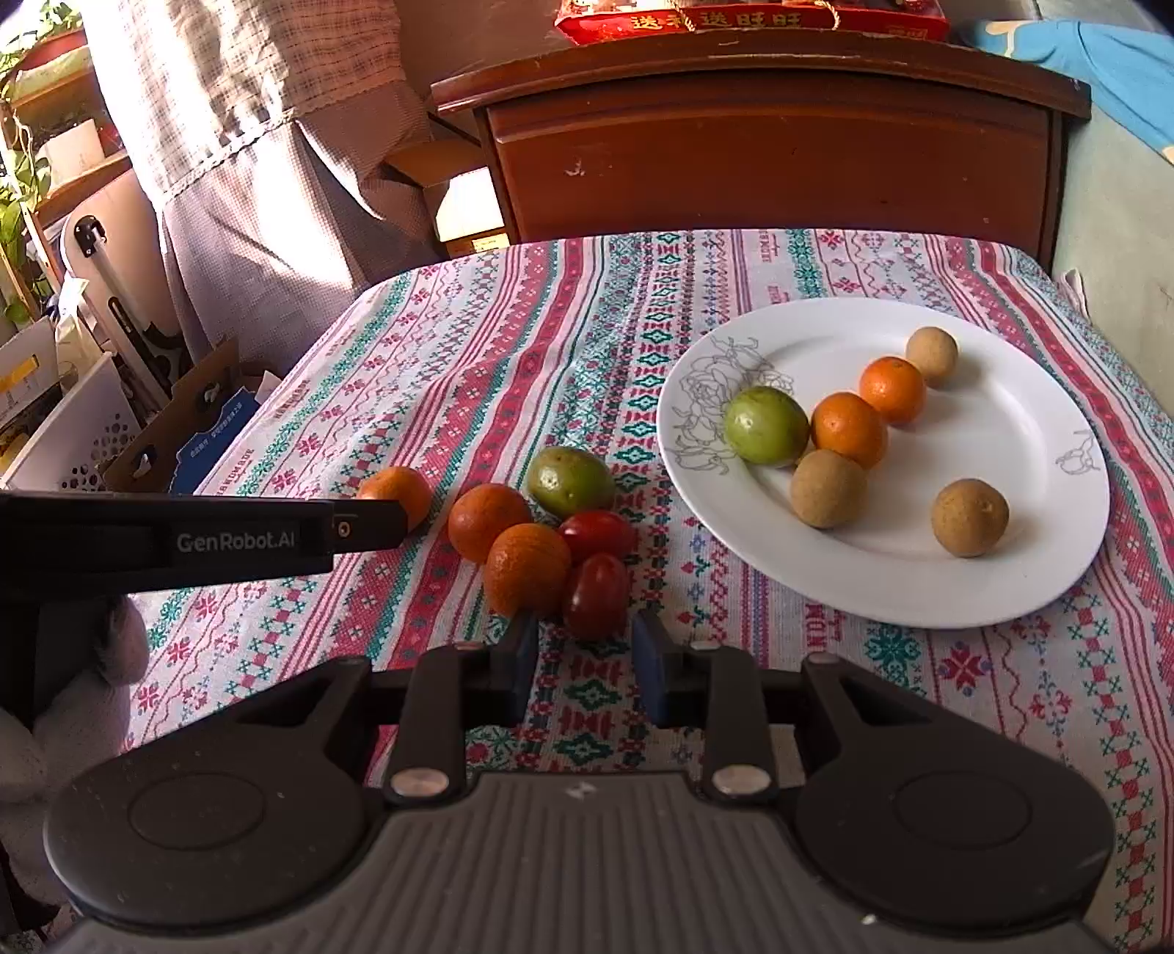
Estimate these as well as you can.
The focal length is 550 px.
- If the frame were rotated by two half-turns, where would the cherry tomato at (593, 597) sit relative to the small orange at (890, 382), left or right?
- Left
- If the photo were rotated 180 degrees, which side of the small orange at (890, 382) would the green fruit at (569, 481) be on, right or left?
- Right
